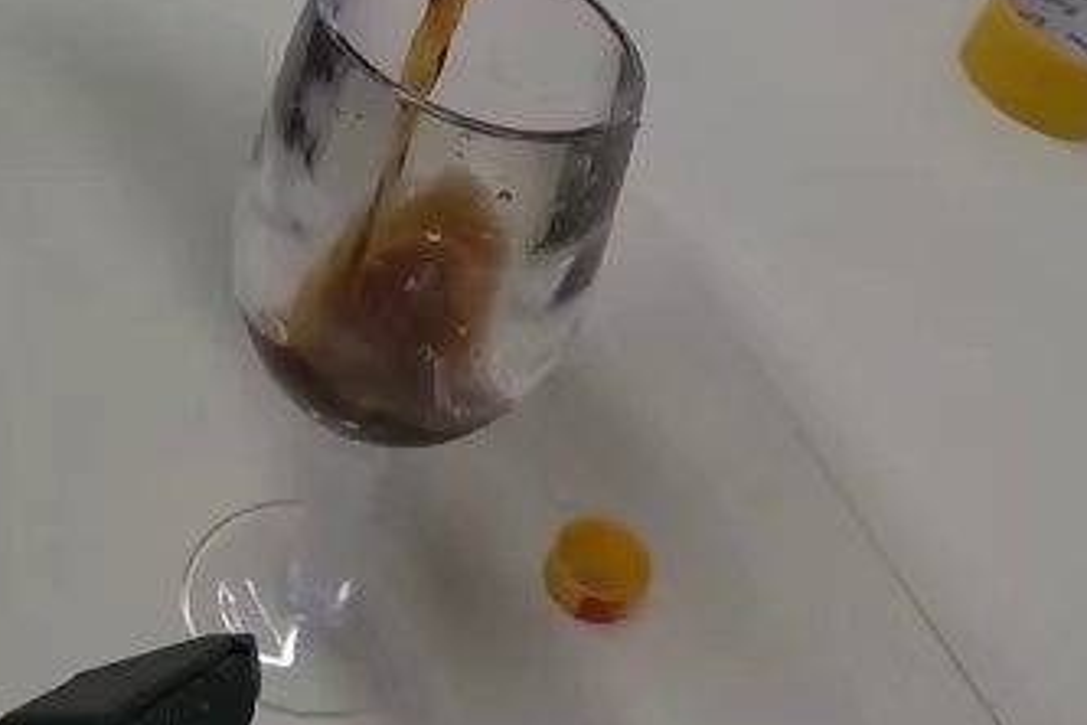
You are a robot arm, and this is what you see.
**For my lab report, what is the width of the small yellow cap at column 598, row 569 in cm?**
3.2 cm.

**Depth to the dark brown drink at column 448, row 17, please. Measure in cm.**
23.9 cm.

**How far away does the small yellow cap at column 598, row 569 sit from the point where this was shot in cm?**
37.1 cm.

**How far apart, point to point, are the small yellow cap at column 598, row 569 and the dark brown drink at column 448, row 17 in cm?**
17.2 cm.

